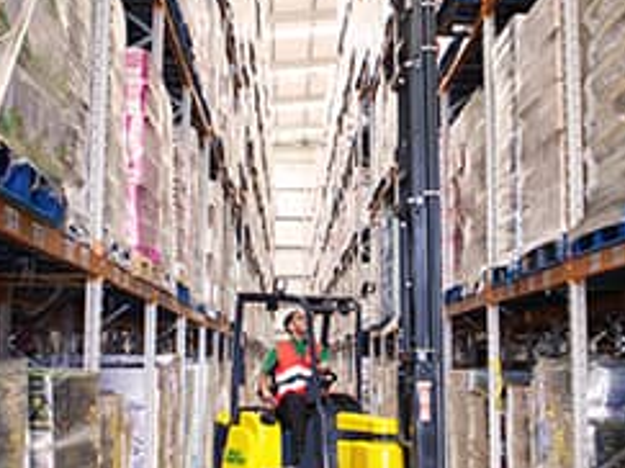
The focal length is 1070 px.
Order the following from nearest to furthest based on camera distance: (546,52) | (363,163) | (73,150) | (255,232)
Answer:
(73,150) < (546,52) < (363,163) < (255,232)

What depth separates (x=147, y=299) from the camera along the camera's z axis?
6.11m

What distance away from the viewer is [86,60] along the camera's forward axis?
427 centimetres

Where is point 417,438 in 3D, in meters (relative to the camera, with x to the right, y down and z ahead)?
(0.59, 1.14, 6.00)

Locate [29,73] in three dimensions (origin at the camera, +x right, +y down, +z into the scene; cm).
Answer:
(-88, -51, 340)

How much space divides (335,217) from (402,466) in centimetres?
1526

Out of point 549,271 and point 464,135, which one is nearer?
point 549,271

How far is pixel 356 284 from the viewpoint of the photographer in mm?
16502

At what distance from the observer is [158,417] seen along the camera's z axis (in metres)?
6.44

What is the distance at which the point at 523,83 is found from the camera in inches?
212

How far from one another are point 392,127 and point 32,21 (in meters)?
6.60

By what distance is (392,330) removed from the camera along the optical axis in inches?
423

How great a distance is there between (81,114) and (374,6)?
7.60 m

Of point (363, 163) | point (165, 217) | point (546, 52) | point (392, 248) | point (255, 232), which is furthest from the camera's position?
point (255, 232)

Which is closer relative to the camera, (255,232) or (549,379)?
(549,379)

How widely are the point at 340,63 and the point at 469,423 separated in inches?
468

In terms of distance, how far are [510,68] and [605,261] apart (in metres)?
1.78

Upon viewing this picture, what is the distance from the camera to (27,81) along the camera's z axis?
338cm

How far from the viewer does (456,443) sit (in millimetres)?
7981

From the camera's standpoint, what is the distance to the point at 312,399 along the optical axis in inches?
293

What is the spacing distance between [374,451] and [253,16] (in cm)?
1183

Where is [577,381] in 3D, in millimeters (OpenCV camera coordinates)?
(1134, 632, 4537)

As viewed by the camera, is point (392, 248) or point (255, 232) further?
point (255, 232)
